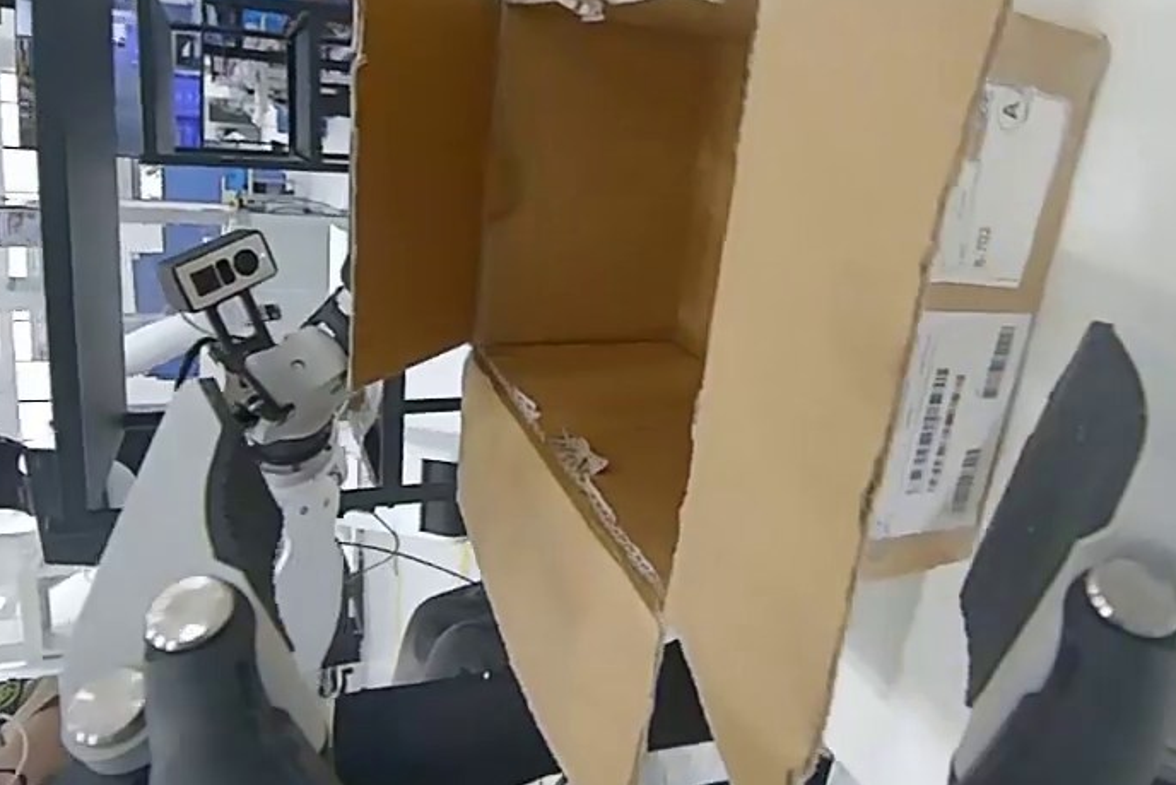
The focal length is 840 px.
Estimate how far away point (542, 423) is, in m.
0.45
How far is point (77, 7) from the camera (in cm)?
79.5
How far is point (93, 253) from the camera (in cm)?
87.7
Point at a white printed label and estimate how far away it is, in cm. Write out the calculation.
Location: (975, 399)
Endpoints: (924, 533), (978, 312)
Span in pixels = sqrt((978 - 924)**2 + (533 - 312)**2) = 228 px
Real span ~ 10.0 cm
Depth = focal length * real span / span in pixels = 840 * 10.0 / 228 = 36.8 cm
